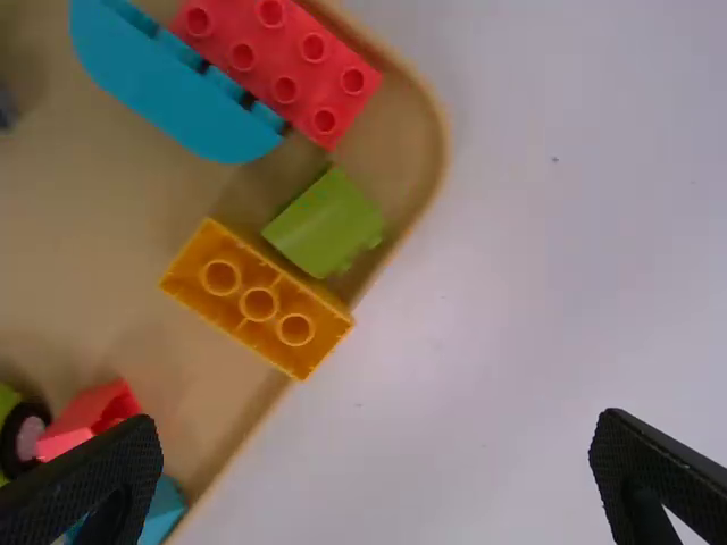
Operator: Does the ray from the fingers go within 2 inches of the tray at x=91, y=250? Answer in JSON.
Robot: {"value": false}
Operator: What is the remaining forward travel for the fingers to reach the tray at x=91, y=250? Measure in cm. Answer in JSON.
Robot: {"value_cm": 8.7}
